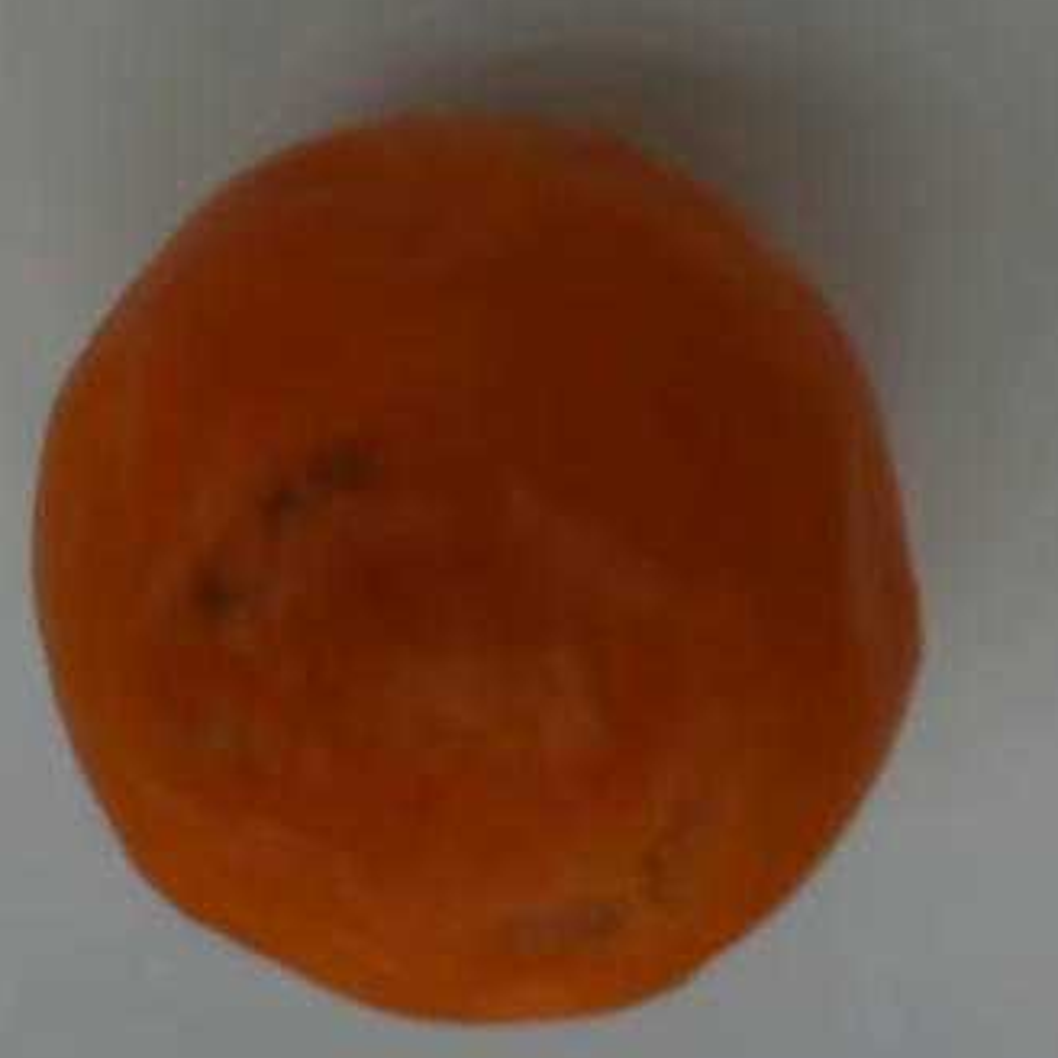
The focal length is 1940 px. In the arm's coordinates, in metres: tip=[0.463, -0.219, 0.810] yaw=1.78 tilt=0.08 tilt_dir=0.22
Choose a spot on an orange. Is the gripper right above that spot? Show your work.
Orange: at (472, 562)
Going straight down, the gripper lands at: (440, 793)
Error right in the picture ≈ 0.002 m
Error up in the picture ≈ 0.016 m
Picture right, in the arm's axes = (cos(yaw), sin(yaw)) = (cos(1.78), sin(1.78)) = (-0.208, 0.978)
Picture up, in the arm's axes = (-sin(yaw), cos(yaw)) = (-0.978, -0.208)
Move = error right × picture right + error up × picture up = 0.002 × (-0.208, 0.978) + 0.016 × (-0.978, -0.208) = (-0.016, -0.001) m
Target = tip + move = (0.463, -0.219) + (-0.016, -0.001) = (0.447, -0.220) m
Distance to move = √((-0.016)² + (-0.001)²) = 0.016 m
Lined up (within 0.02 m)? 0.016 < 0.02, so yes
